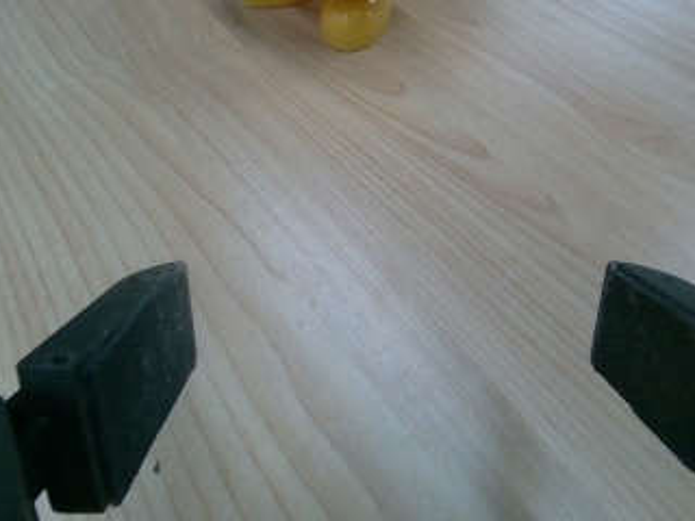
Operator: ok so the surface at (x=678, y=370) and the surface at (x=70, y=153), which one is further away from the camera in this shot
Answer in a sentence.
Robot: Between the surface at (x=70, y=153) and the surface at (x=678, y=370), the one that lies farther from the camera is the surface at (x=70, y=153).
Operator: ok so the surface at (x=541, y=196) and the surface at (x=652, y=350), which one is further away from the camera in this shot
Answer in a sentence.
Robot: Between the surface at (x=652, y=350) and the surface at (x=541, y=196), the one that lies farther from the camera is the surface at (x=541, y=196).
Operator: ok so the surface at (x=504, y=168) and the surface at (x=296, y=72), which one is further away from the camera in this shot
Answer in a sentence.
Robot: Between the surface at (x=296, y=72) and the surface at (x=504, y=168), the one that lies farther from the camera is the surface at (x=296, y=72).
Operator: How far away from the viewer does the surface at (x=248, y=233) sit? Answer in a sentence.
Robot: In this image, the depth of the surface at (x=248, y=233) is roughly 0.170 m.
Operator: Please determine how far apart the surface at (x=541, y=196) and the surface at (x=248, y=233) are. Answer in a sentence.
Robot: Taking depth into account, the surface at (x=541, y=196) and the surface at (x=248, y=233) are 0.109 m apart.
Operator: Now find how far the surface at (x=652, y=350) is from the surface at (x=296, y=72). Answer in a sentence.
Robot: Taking depth into account, the surface at (x=296, y=72) and the surface at (x=652, y=350) are 0.188 m apart.
